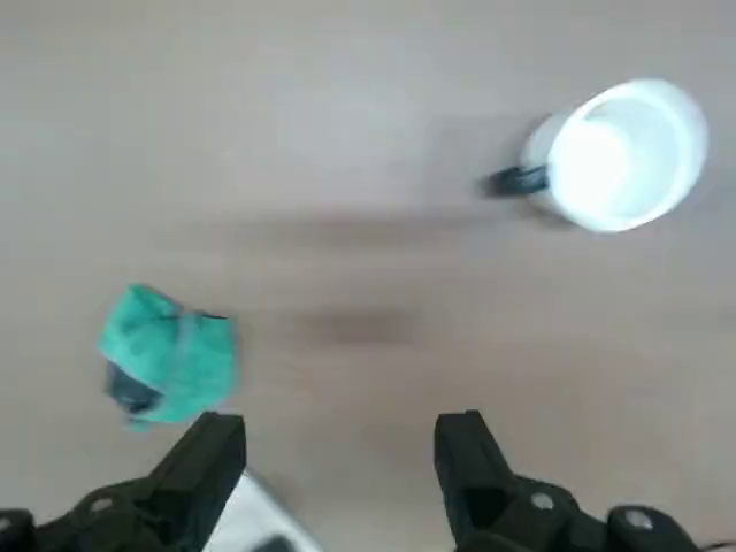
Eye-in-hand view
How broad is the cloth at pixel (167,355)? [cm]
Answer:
13.0 cm
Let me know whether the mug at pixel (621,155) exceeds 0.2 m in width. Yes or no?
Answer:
no
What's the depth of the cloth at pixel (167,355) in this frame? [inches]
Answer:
16.0 in
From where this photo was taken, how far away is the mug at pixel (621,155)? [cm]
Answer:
35.5 cm
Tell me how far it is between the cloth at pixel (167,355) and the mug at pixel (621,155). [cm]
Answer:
42.7 cm
